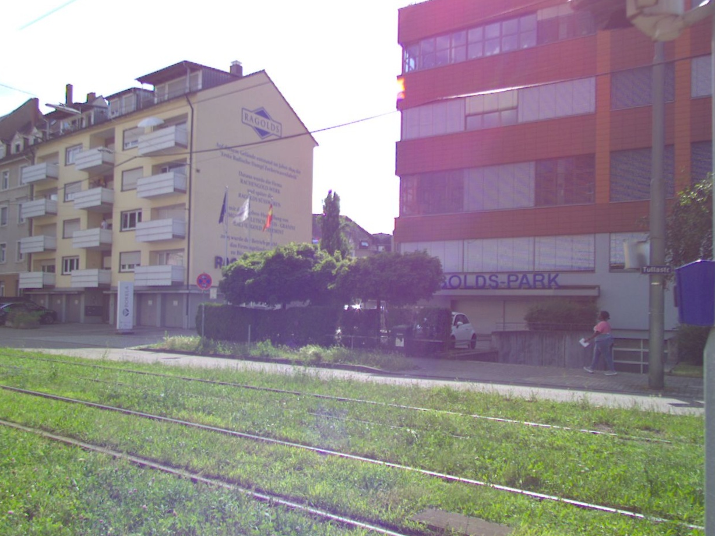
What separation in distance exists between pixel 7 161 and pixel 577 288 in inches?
1871

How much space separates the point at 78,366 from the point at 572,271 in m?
27.1

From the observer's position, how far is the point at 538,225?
33.9m

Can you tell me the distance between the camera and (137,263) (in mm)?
38316

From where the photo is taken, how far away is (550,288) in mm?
32420

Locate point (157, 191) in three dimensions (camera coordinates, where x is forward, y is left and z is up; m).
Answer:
(35.77, 12.61, 4.67)

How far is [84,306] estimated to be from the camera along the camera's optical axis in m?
41.5

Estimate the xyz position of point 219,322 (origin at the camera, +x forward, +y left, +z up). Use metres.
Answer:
(25.10, 6.09, -2.34)

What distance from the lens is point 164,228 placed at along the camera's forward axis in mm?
35124

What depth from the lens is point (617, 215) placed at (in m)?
32.2

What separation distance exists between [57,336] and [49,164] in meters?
22.0

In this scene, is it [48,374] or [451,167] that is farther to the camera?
[451,167]

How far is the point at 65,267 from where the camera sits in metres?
43.9

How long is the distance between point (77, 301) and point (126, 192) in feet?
31.8

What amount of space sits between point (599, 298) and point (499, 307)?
585 centimetres

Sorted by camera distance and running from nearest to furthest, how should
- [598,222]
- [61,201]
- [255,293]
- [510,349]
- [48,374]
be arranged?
[48,374] → [255,293] → [510,349] → [598,222] → [61,201]

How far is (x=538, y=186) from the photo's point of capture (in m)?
34.3

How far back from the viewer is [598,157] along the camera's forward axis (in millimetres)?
32819

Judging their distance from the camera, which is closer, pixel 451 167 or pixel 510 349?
pixel 510 349

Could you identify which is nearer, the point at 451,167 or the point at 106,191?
the point at 451,167

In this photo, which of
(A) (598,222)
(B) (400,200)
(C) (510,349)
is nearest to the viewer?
(C) (510,349)

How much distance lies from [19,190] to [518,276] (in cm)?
4107

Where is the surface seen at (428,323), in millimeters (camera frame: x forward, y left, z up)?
(20007, -2358, -1831)
